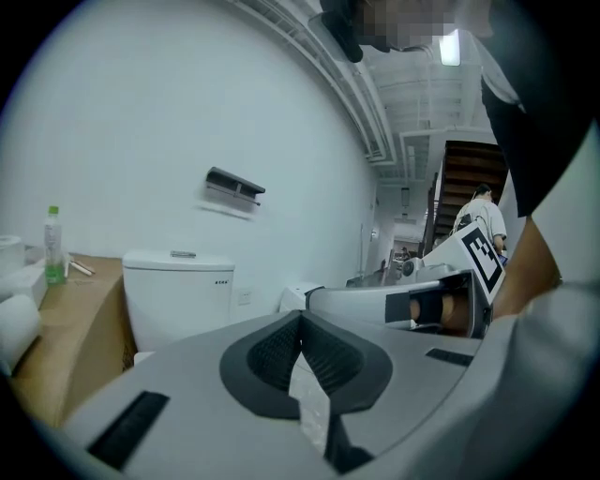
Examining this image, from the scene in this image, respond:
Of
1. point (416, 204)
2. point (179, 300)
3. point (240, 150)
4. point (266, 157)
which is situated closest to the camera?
point (179, 300)

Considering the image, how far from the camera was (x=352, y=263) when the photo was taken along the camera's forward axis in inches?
81.34

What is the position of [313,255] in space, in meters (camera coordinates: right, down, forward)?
(0.140, 0.132, 1.276)

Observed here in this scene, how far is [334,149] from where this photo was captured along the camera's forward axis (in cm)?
133.9

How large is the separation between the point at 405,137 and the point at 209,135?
248.7cm

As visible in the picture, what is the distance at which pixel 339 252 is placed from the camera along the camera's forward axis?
1.680 metres

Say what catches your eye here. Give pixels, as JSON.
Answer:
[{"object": "green-capped bottle", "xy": [53, 246]}]

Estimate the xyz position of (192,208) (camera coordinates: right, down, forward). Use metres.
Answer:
(-0.474, -0.146, 0.544)

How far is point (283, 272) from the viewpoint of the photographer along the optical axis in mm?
1022

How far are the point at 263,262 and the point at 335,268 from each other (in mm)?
1034

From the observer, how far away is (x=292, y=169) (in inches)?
37.68

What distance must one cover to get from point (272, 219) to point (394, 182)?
3.309m

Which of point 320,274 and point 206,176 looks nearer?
point 206,176

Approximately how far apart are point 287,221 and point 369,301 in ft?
3.041

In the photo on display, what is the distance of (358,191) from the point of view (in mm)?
1952

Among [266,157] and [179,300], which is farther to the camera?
[266,157]

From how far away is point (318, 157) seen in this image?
115.5 centimetres

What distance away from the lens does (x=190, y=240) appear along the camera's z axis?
55.4 centimetres
